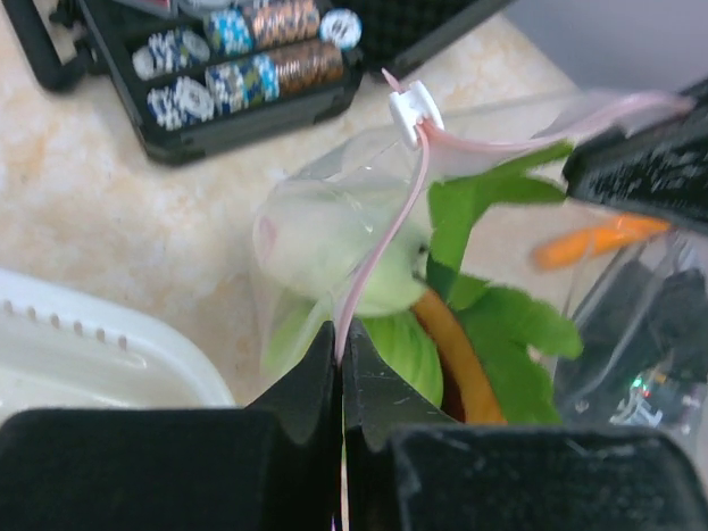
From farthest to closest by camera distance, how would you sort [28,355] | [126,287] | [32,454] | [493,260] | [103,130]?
[493,260] > [103,130] > [126,287] > [28,355] > [32,454]

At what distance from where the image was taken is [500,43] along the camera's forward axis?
60.8 cm

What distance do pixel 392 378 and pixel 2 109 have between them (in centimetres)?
47.5

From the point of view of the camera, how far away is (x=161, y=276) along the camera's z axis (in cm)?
41.0

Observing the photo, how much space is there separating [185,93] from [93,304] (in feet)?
0.748

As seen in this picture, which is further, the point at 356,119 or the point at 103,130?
the point at 356,119

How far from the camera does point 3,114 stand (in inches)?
16.36

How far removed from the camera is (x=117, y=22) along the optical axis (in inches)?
16.75

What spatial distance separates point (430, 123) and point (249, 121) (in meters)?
0.321

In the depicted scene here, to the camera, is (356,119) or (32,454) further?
(356,119)

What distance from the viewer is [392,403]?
8.5 cm

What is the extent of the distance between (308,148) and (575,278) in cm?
31.1

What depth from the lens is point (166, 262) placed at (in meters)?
0.415

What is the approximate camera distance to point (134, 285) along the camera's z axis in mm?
402

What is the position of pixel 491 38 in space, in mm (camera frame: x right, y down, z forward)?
(169, -280, 606)

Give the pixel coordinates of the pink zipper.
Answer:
(406,207)

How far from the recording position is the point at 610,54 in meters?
0.632

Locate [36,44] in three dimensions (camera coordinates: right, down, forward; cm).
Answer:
(-28.1, -19.5, 42.4)
